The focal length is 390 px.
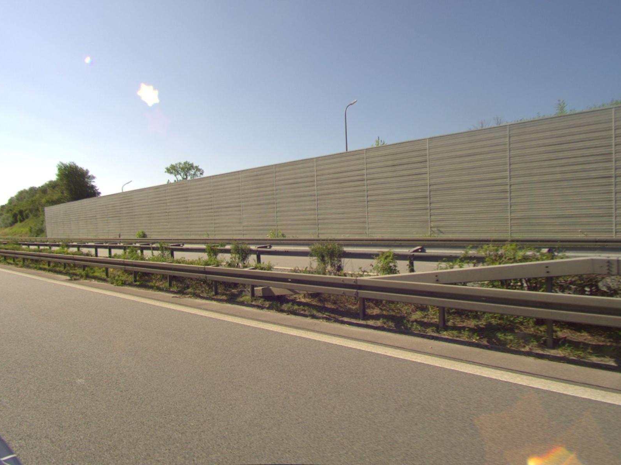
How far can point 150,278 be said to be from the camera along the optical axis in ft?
37.7

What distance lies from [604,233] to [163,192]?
36570 mm

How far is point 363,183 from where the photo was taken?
25.0 metres

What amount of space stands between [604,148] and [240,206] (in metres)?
23.7

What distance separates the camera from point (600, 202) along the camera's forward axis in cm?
1793

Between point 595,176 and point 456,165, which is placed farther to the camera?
point 456,165

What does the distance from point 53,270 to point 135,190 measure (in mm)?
30949

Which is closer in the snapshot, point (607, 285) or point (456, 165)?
point (607, 285)

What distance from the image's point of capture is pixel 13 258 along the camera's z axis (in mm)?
20354

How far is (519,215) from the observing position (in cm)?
1976

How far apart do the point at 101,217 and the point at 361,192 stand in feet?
136

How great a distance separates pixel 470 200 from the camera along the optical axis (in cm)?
2109

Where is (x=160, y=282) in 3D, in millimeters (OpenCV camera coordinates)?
(-4326, 1403, 10889)

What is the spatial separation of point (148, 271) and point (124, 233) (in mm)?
41237

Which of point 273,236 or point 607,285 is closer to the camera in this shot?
point 607,285

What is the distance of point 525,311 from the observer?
4811 mm

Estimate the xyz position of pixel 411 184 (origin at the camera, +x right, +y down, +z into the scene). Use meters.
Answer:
(5.87, -2.70, 22.99)

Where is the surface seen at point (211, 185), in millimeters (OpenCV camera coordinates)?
(-9053, -4200, 34824)

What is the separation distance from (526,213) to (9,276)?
22910mm

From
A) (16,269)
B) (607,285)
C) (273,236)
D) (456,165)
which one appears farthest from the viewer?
(273,236)

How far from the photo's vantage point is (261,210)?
30869 mm

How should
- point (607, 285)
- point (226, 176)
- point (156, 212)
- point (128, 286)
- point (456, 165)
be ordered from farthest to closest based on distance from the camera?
point (156, 212)
point (226, 176)
point (456, 165)
point (128, 286)
point (607, 285)

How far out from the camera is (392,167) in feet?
77.5
